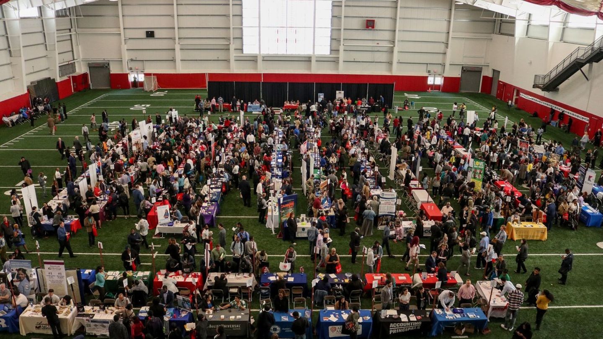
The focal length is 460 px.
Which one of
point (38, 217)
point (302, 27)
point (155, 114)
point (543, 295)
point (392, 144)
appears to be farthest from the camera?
point (302, 27)

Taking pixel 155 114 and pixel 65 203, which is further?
pixel 155 114

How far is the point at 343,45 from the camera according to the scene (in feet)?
148

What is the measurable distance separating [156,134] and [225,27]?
2015 cm

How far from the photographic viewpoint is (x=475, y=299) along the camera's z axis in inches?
537

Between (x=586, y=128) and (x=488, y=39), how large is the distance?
60.3 ft

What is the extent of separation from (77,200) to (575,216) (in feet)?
65.0

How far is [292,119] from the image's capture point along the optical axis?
35281 millimetres

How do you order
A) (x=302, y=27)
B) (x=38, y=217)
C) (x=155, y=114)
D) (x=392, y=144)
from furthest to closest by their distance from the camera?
(x=302, y=27), (x=155, y=114), (x=392, y=144), (x=38, y=217)

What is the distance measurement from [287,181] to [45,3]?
25829 millimetres

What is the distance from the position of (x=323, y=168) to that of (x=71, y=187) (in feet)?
37.3

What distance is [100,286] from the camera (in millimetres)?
13055

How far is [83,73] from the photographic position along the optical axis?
4459 cm

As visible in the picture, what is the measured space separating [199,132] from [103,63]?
76.8 feet

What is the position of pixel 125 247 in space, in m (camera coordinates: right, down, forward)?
(-5.69, 2.54, 14.77)

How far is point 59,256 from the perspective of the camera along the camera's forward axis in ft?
51.8

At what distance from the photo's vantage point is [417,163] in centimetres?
2191

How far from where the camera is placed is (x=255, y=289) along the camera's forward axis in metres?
13.9

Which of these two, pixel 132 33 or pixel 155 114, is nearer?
pixel 155 114

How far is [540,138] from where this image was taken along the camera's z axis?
30672mm

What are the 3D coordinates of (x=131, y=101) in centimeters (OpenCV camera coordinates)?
(-1498, -600, 4034)

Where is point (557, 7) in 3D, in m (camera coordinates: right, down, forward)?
(16.22, -10.29, 29.02)
